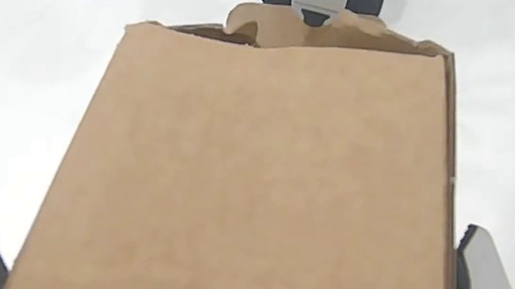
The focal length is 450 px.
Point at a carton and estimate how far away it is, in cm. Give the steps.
Position in the image: (258, 209)
Opposite edges: (64, 157), (453, 244)
Size in pixels = sqrt((453 - 64)**2 + (244 - 157)**2) = 399 px
Physical size ~ 8.0 cm
Distance = focal length * physical size / size in pixels = 450 * 8.0 / 399 = 9.0 cm
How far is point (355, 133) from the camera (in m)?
0.09
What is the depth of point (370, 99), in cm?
9.9
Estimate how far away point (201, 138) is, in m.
0.10
